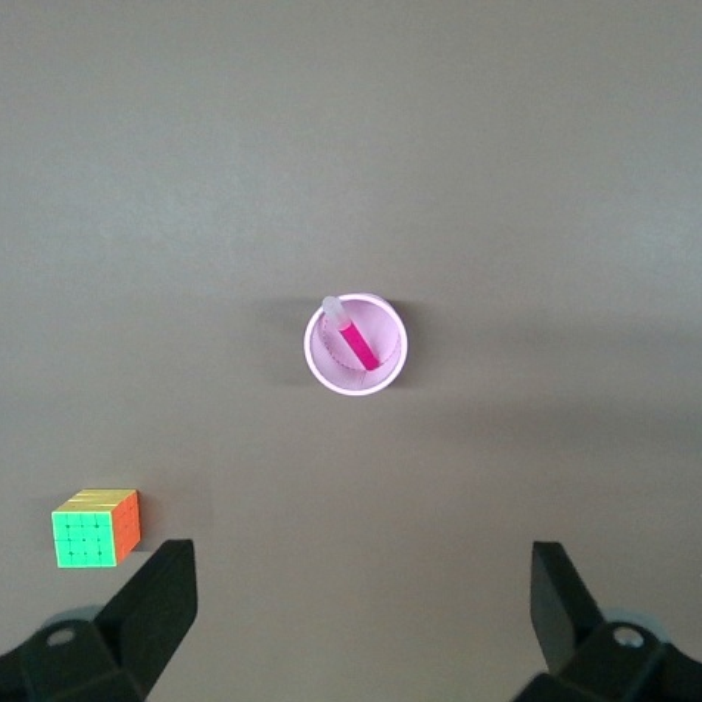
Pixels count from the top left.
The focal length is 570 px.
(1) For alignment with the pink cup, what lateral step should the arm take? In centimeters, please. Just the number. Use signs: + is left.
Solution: 5.6
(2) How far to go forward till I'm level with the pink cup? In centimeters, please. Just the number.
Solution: 41.0
